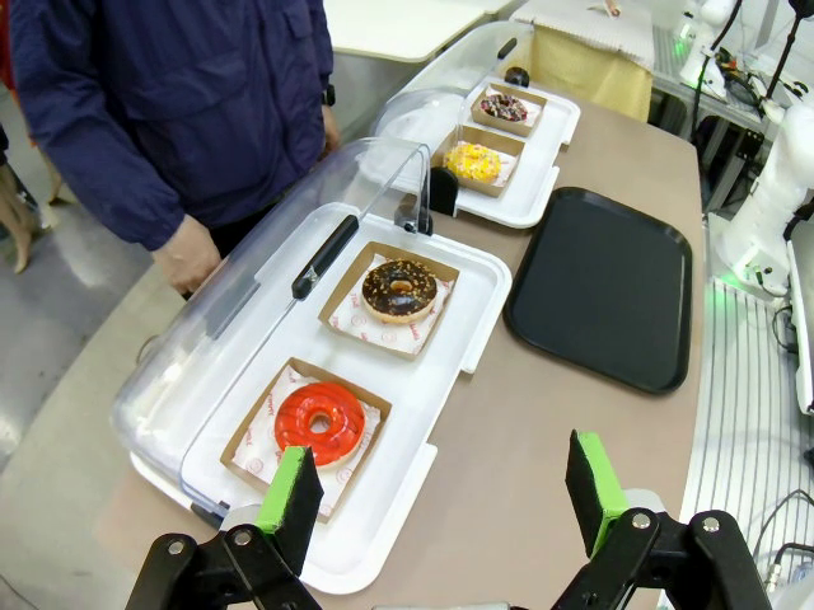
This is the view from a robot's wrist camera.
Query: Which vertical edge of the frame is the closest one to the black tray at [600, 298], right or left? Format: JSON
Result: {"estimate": "right"}
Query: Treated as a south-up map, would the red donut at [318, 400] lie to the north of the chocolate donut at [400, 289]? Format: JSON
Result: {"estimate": "yes"}
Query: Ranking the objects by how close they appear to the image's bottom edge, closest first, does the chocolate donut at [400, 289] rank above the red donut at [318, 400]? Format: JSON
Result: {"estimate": "no"}
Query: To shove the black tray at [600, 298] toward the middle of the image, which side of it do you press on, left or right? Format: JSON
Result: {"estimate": "right"}
